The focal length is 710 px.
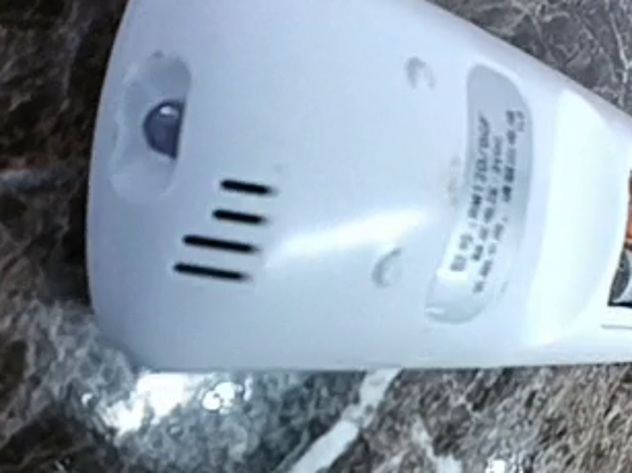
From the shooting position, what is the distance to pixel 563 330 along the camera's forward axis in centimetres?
9.4

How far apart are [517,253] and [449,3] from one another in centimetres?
4.3

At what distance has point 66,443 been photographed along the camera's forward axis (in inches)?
2.97

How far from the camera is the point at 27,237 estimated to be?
0.228 ft

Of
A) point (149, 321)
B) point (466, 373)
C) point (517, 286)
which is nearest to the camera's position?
point (149, 321)

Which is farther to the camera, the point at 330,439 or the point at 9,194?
the point at 330,439

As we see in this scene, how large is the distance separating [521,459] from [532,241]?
7.2cm

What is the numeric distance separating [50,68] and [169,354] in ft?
0.105

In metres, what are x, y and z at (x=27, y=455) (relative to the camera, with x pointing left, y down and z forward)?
(0.033, 0.024, 0.073)

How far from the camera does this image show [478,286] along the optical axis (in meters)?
0.076

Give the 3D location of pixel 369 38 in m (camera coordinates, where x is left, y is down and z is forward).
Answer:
(-0.005, -0.019, 0.064)

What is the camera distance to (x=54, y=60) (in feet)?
0.225

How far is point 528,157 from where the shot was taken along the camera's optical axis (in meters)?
0.077

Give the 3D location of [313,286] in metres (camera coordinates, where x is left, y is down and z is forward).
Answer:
(0.000, 0.005, 0.064)

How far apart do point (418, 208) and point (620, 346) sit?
64 millimetres

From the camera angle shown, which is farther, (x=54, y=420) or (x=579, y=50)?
(x=579, y=50)

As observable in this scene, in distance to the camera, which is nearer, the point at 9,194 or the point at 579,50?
the point at 9,194

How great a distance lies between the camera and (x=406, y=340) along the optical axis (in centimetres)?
7.4

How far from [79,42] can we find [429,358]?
2.05 inches

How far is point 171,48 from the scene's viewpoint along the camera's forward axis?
0.190ft

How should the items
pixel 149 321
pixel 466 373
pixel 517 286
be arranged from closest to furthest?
pixel 149 321 → pixel 517 286 → pixel 466 373

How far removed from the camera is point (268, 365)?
0.226 feet

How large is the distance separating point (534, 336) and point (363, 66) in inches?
1.80
